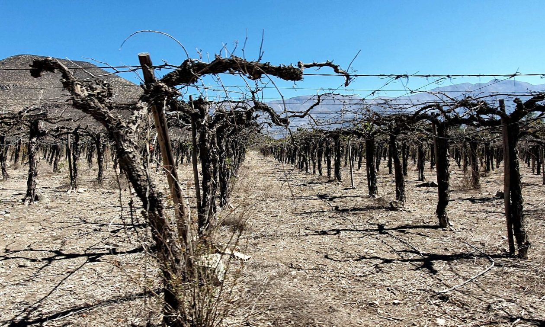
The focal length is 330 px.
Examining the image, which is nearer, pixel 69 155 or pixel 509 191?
pixel 509 191

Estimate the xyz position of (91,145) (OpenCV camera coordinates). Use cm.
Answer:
(-1300, -132, 2380)

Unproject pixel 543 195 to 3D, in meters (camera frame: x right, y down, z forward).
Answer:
(9.86, 1.17, 12.08)

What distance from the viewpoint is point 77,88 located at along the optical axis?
2908mm

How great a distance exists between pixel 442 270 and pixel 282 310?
3.04m

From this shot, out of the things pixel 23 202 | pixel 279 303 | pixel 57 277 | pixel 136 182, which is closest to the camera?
pixel 136 182

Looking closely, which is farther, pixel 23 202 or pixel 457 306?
pixel 23 202

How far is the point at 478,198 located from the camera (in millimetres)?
12062

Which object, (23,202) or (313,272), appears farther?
(23,202)

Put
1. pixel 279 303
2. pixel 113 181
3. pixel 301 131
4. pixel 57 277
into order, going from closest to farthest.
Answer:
pixel 279 303, pixel 57 277, pixel 113 181, pixel 301 131

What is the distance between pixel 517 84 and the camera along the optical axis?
18.4ft

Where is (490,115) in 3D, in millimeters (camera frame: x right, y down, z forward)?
(4037, -894, 6141)

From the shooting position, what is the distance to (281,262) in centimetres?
565

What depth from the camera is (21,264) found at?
5438 millimetres

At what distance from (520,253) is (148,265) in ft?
20.4

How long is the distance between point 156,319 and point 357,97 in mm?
4390

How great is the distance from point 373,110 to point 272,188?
22.3ft

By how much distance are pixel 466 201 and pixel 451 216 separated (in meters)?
2.86

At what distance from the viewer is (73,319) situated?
361cm

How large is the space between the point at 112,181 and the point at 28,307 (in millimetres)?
12858

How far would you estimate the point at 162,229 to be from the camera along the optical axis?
112 inches

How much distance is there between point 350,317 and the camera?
381 centimetres

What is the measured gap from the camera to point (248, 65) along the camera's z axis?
3074mm
